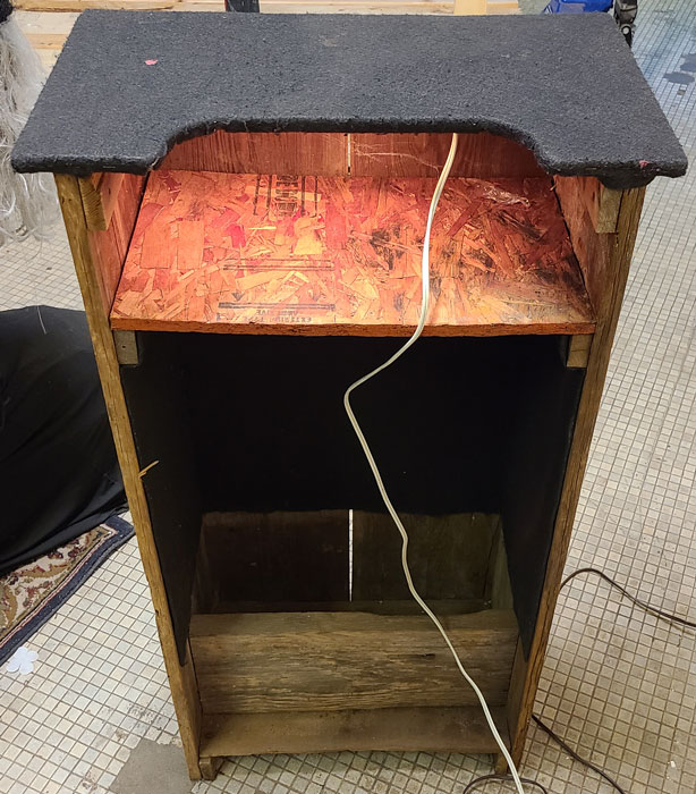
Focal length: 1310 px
Which is further into the scene, the gray roofing felt top or the bottom wood plank at <347, 661>? the bottom wood plank
How far does the camera sit from the surface at <110, 104>? 1.46 metres
Compute the depth difference, the surface at <647, 421> minus the surface at <303, 40>. 1.10 metres
Depth to the surface at <248, 682>, please. 2.05 metres
What's the straight distance from the bottom wood plank at <347, 661> over to the surface at <647, 421>? 0.98 metres
